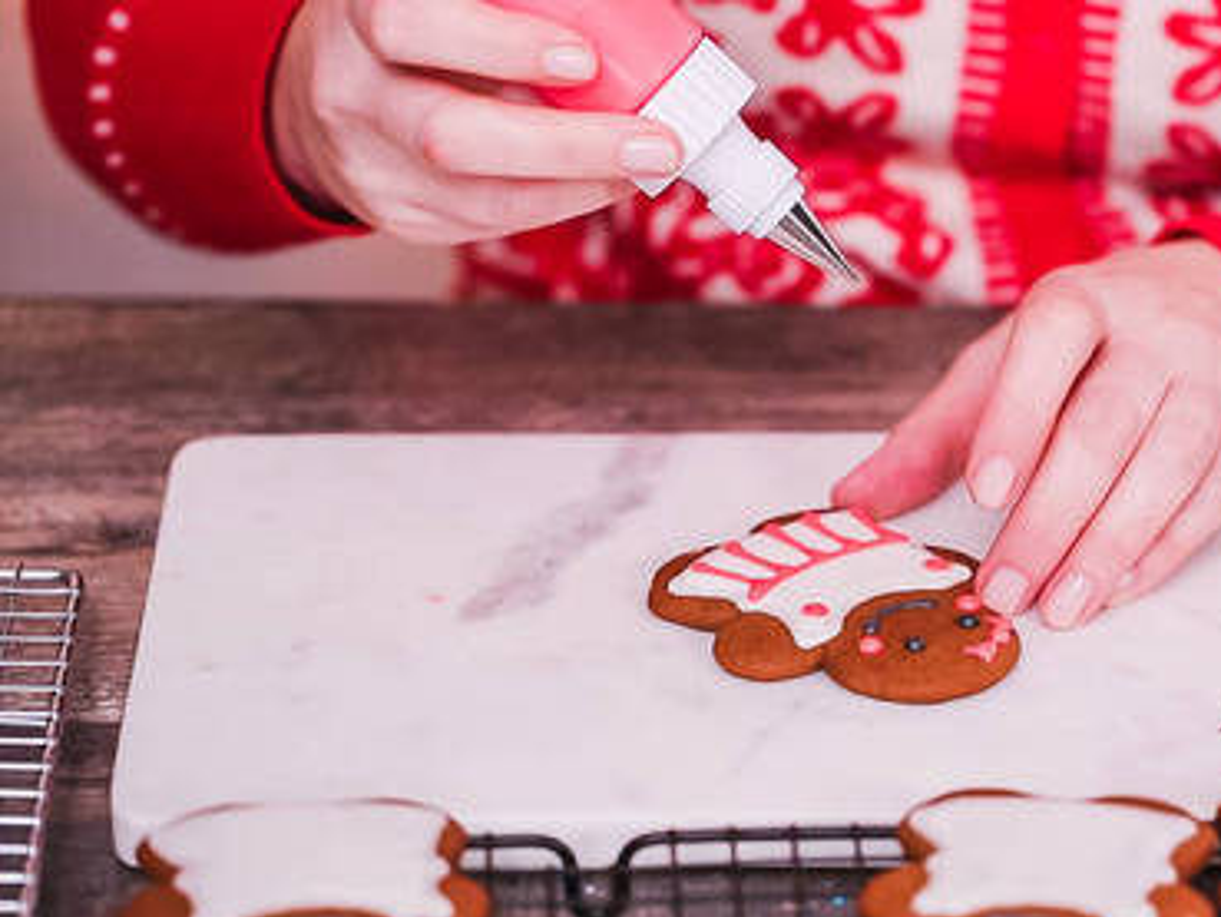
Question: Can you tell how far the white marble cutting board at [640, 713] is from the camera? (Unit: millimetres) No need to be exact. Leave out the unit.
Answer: 788

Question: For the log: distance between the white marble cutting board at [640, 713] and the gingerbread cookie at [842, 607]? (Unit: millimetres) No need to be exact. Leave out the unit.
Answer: 66

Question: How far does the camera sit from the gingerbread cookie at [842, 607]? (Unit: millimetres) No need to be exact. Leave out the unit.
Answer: 821

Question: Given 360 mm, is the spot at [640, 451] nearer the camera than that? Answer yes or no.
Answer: no

